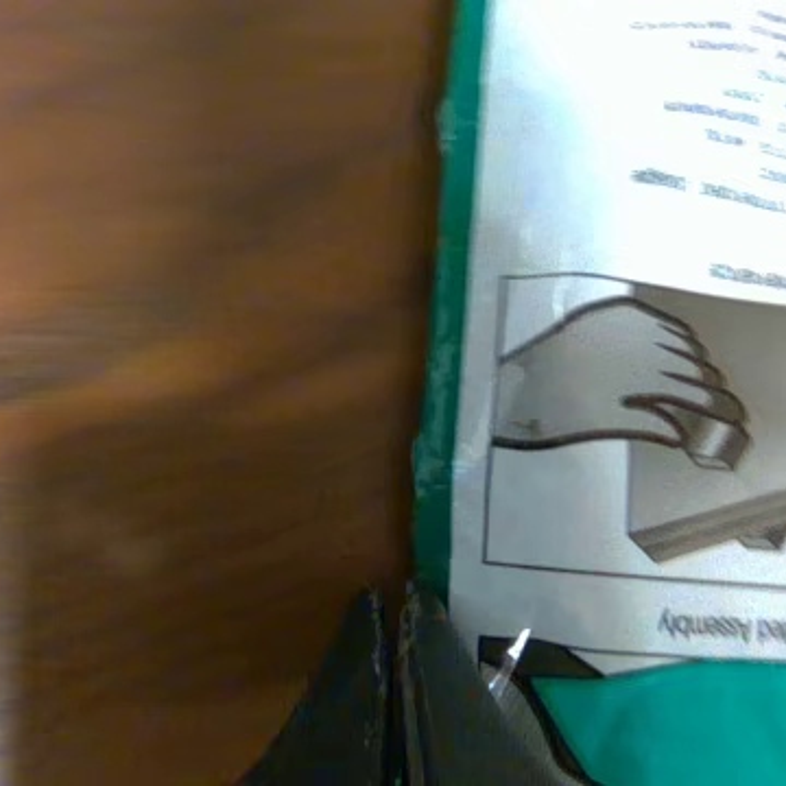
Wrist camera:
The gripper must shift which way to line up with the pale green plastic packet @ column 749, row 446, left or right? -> The answer is right.
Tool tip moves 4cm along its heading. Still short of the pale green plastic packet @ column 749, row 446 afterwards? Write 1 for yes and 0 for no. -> 0
